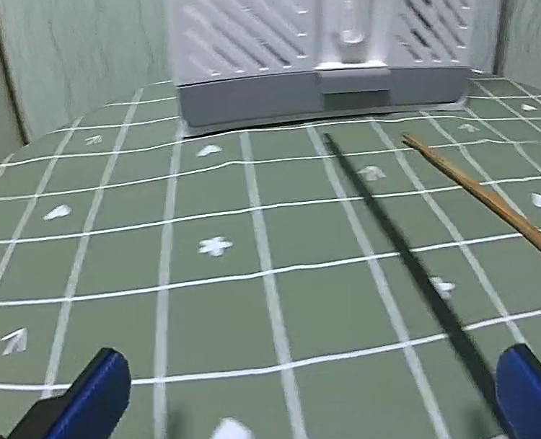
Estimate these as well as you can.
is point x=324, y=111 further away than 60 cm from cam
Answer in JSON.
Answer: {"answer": false}
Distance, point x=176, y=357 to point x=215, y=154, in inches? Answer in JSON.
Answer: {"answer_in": 6.3}
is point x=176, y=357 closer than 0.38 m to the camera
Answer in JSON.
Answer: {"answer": true}
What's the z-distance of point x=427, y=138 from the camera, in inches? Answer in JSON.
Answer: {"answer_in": 11.8}
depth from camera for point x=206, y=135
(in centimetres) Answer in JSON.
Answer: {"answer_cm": 32.3}
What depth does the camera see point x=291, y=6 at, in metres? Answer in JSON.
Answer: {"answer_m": 0.277}
